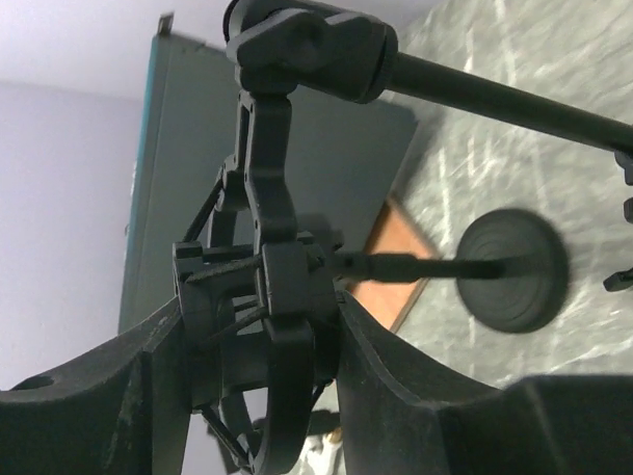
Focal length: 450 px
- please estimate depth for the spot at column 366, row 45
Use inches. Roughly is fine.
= 4
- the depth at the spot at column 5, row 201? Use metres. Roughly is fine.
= 0.73
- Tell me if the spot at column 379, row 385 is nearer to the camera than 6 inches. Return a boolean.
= true
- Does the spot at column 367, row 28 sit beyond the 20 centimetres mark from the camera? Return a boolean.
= false
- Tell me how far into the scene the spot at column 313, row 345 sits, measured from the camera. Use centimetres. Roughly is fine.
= 11
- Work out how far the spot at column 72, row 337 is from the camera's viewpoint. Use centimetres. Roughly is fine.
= 77
